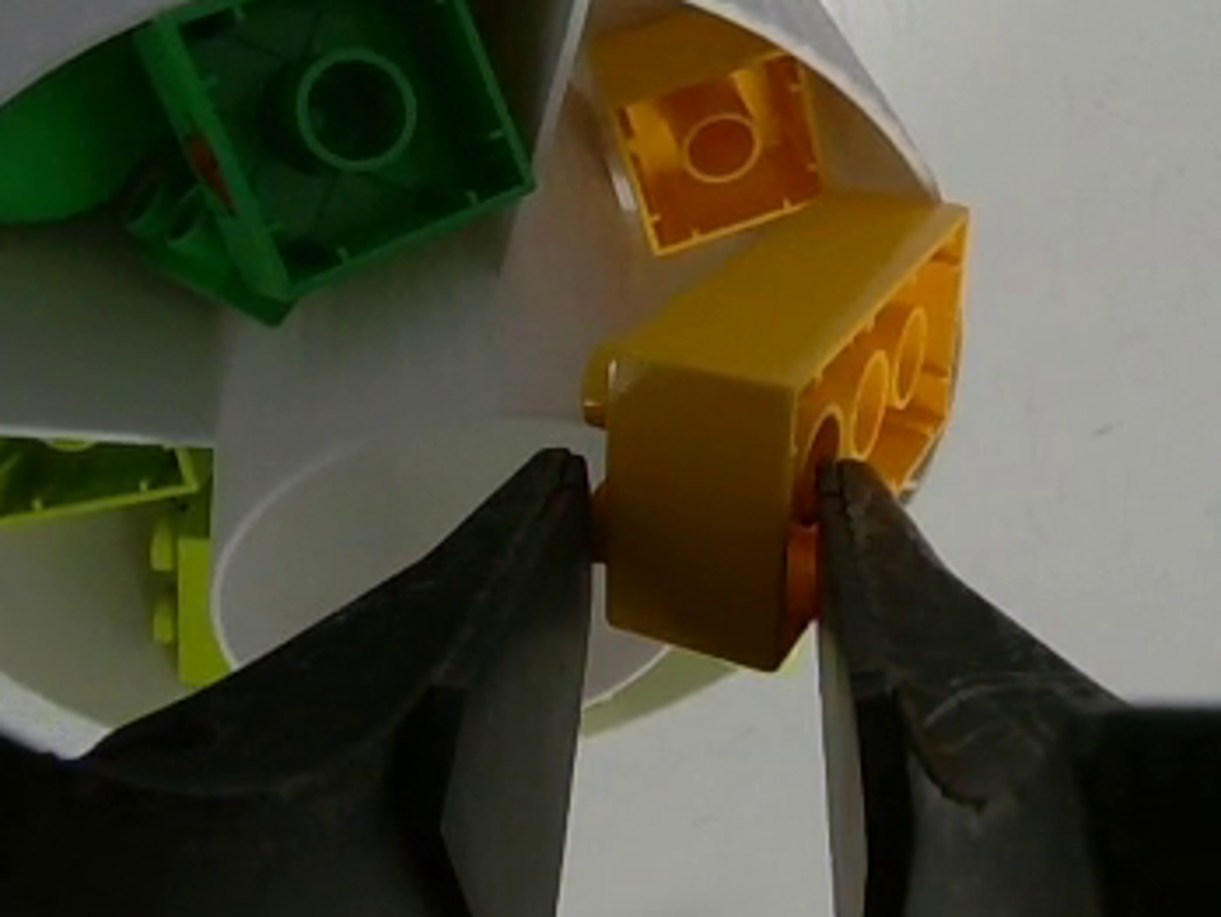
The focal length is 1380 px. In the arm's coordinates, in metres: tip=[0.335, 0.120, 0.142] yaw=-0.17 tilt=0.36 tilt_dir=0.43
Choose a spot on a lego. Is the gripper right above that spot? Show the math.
Lego: pixel (816, 348)
Where the gripper would land: (704, 489)
Error right in the image ≈ 0.012 m
Error up in the image ≈ 0.019 m
Image right, in the arm's axes = (cos(yaw), sin(yaw)) = (cos(-0.17), sin(-0.17)) = (0.986, -0.169)
Image up, in the arm's axes = (-sin(yaw), cos(yaw)) = (0.169, 0.986)
Move = error right * image right + error up * image up = 0.012 * (0.986, -0.169) + 0.019 * (0.169, 0.986) = (0.015, 0.017) m
New position = tip + move = (0.335, 0.120) + (0.015, 0.017) = (0.350, 0.137) m
Distance to move = sqrt(0.015^2 + 0.017^2) = 0.023 m
Lined up (within 0.02 m)? 0.023 >= 0.02, so no
